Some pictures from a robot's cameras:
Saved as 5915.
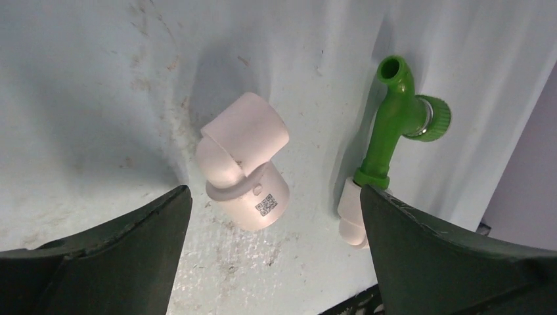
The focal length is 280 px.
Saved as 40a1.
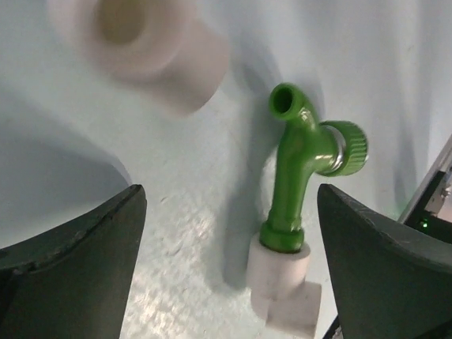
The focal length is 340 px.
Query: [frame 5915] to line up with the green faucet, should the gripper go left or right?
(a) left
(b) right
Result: (b) right
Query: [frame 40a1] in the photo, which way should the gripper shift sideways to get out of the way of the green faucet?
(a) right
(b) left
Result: (b) left
